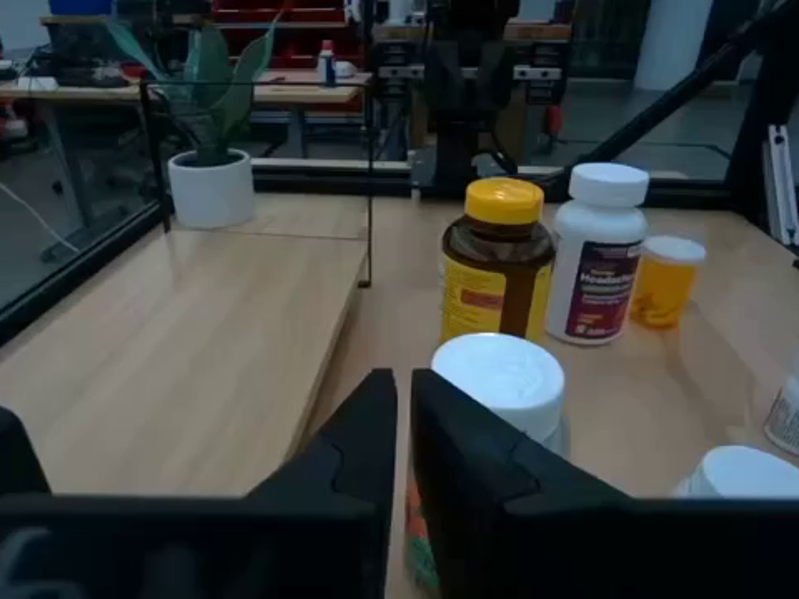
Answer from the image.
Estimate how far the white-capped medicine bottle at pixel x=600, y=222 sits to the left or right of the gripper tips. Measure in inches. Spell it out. right by six inches
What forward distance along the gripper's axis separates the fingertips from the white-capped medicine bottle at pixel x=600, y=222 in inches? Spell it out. eleven inches
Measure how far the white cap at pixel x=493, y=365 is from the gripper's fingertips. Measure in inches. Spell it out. four inches
